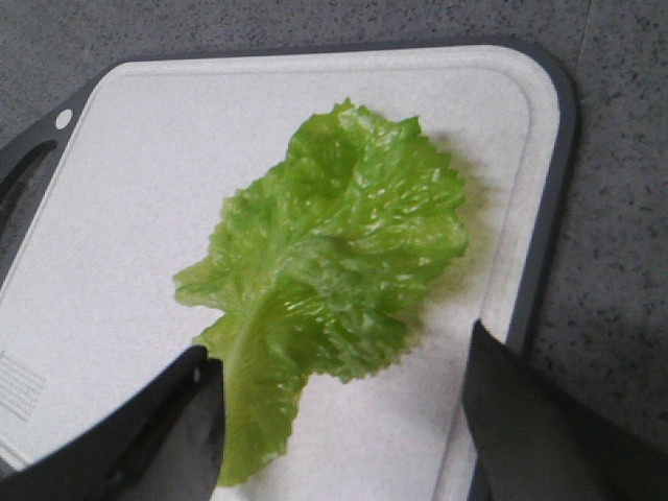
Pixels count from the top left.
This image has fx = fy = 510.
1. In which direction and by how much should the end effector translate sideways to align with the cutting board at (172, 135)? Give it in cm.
left 9.4
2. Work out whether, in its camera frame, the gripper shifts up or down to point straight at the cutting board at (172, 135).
up
